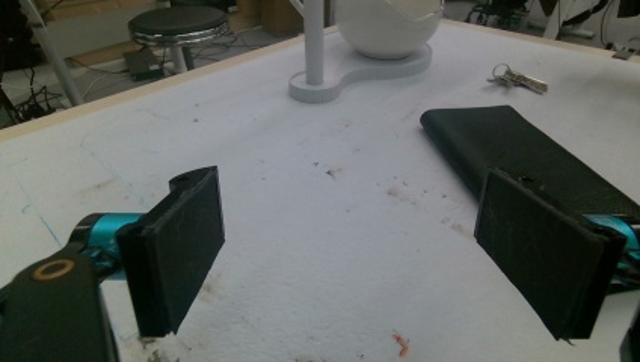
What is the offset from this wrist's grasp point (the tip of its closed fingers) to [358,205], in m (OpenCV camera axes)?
(0.018, 0.010, 0.123)

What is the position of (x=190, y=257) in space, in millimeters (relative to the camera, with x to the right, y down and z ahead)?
(-32, 19, 82)

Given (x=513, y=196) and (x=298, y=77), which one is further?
(x=298, y=77)

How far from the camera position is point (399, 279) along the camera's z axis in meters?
0.190

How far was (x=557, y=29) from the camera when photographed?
7.271ft

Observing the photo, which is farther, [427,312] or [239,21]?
[239,21]

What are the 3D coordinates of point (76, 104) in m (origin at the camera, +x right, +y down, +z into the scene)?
(-1.159, -0.363, 1.544)

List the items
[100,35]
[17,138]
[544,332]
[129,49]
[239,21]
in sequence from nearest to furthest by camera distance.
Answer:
[544,332], [17,138], [100,35], [129,49], [239,21]

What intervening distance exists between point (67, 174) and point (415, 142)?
0.296 meters

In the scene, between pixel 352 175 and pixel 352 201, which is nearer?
pixel 352 201

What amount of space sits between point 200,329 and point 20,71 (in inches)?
105.30

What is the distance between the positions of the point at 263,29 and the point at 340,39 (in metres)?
2.485

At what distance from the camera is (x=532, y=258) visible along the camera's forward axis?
7.8 centimetres

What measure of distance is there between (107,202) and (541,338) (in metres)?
0.283

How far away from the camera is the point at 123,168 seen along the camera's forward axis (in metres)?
0.268

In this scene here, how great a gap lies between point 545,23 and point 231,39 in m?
2.393

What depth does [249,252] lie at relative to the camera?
0.669 ft

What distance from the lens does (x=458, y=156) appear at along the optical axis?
0.259m

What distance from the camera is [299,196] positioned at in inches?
9.59

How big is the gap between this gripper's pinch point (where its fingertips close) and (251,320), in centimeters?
9.8

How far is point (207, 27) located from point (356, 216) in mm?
1048

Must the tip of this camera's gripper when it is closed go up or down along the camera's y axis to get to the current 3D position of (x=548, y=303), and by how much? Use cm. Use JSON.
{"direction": "down", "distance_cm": 2.0}

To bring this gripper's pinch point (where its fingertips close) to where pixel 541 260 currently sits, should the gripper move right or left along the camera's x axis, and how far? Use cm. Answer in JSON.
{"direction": "right", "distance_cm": 4.2}

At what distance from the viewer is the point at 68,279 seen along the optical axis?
6.2 cm

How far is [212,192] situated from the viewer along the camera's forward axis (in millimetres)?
97

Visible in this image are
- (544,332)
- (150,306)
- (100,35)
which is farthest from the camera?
(100,35)

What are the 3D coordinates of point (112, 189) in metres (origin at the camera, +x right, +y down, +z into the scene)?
(-0.158, 0.006, 0.248)
